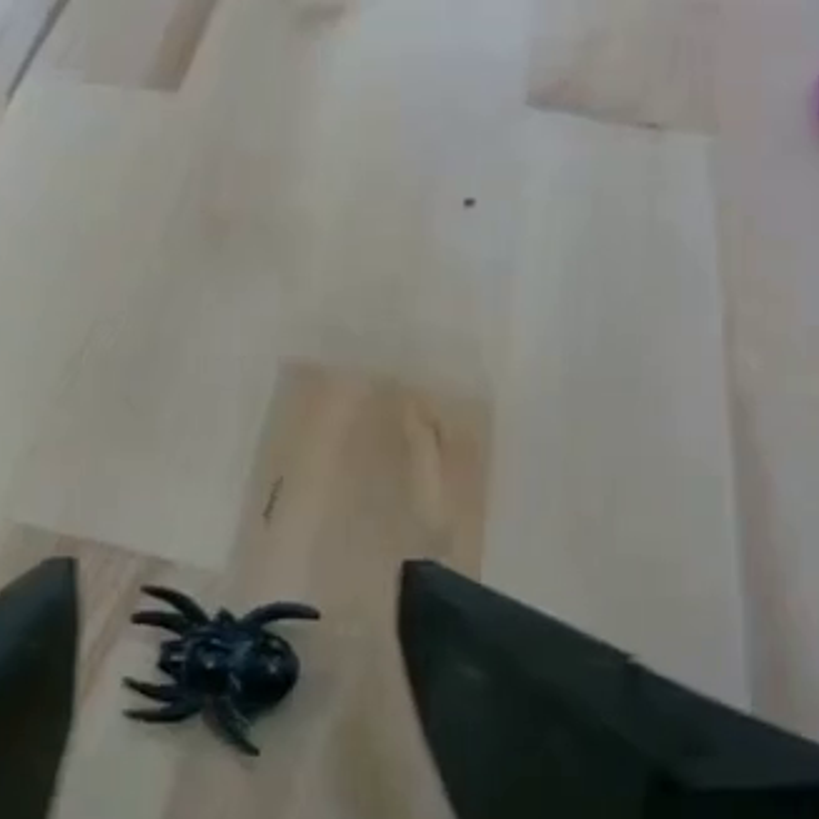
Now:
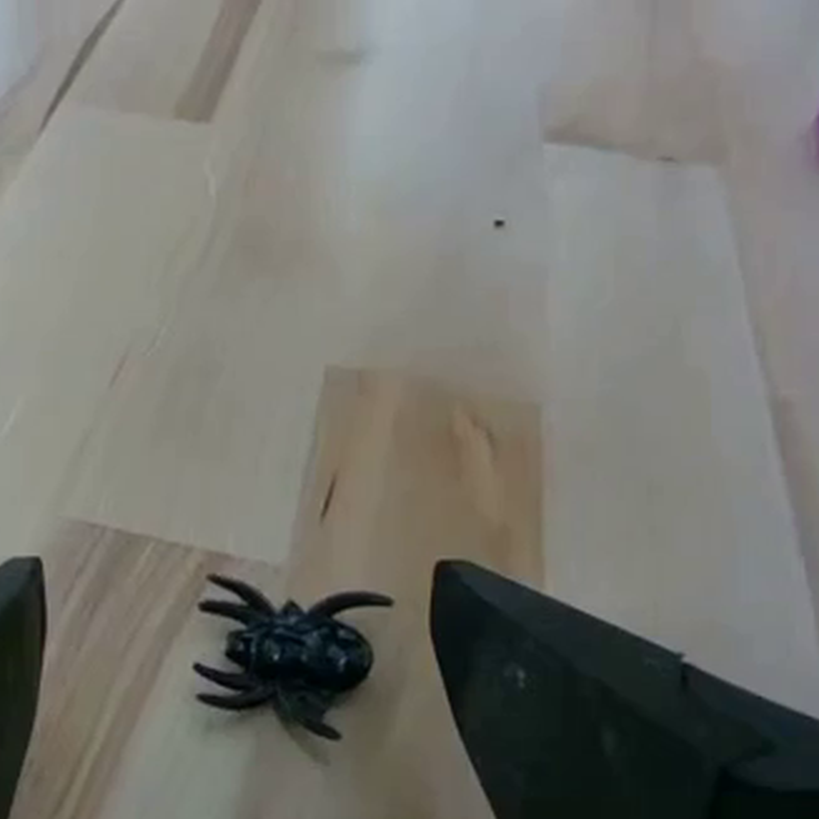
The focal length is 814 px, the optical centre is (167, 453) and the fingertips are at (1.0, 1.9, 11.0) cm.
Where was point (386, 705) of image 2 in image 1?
[305, 721]
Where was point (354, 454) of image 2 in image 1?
[300, 454]
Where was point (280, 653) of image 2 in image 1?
[214, 662]
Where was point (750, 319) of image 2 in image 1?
[722, 307]
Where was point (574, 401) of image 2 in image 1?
[527, 399]
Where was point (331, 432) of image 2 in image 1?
[280, 430]
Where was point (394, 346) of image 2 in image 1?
[348, 337]
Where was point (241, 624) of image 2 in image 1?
[175, 634]
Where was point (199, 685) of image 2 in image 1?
[128, 698]
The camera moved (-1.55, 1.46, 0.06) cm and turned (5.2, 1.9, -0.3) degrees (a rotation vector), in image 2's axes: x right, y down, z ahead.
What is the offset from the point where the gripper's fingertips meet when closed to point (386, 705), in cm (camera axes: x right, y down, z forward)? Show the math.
In image 1: (305, 721)
Lens distortion: small
Corrected for the turn = (305, 721) rotated by (-5.2, -1.9, 0.3) degrees = (280, 805)
Parallax in x = 280 − 386 = -106 px
Pixels from centre = 280 − 167 = 113 px
Depth = (focal length × move right − pixels from centre × move ahead) / parallax = (814 × (-1.55) − 113 × 0.06) / (-106) = (-1261.7 − 6.78) / (-106) = -1268.48 / (-106) = 12.0 cm
Right of the camera = (x − centre x) × depth / focal length = (386 − 167) × 12.0 / 814 = 3.2 cm
Down from the camera = (y − centre y) × depth / focal length = (705 − 453) × 12.0 / 814 = 3.7 cm
From the fingertips = (right, down, depth) − fingertips = (3.2, 3.7, 12.0) − (1.0, 1.9, 11.0) = (2.2, 1.8, 1.0) cm
Between the fingers? no
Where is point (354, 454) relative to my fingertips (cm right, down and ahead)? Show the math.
In image 1: (300, 454)
Lens distortion: small
Corrected for the turn = (300, 454) rotated by (-5.2, -1.9, 0.3) degrees = (273, 529)
Parallax in x = 273 − 354 = -81 px
Pixels from centre = 273 − 167 = 106 px
Depth = (focal length × move right − pixels from centre × move ahead) / parallax = (814 × (-1.55) − 106 × 0.06) / (-81) = (-1261.7 − 6.36) / (-81) = -1268.06 / (-81) = 15.7 cm
Right of the camera = (x − centre x) × depth / focal length = (354 − 167) × 15.7 / 814 = 3.6 cm
Down from the camera = (y − centre y) × depth / focal length = (454 − 453) × 15.7 / 814 = 0.0 cm
From the fingertips = (right, down, depth) − fingertips = (3.6, 0.0, 15.7) − (1.0, 1.9, 11.0) = (2.6, -1.9, 4.7) cm
Between the fingers? no
